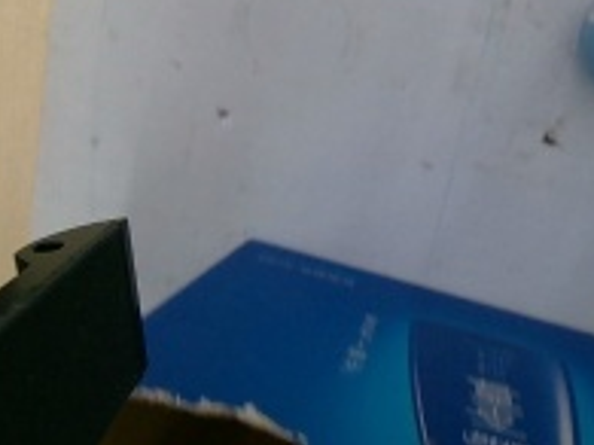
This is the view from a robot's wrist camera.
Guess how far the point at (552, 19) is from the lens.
28.2 centimeters

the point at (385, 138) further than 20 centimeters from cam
yes

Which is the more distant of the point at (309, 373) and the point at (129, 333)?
the point at (309, 373)

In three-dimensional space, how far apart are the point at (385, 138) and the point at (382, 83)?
2.6 centimeters

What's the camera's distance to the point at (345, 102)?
31.3 centimeters

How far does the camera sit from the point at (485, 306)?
31.2 centimeters

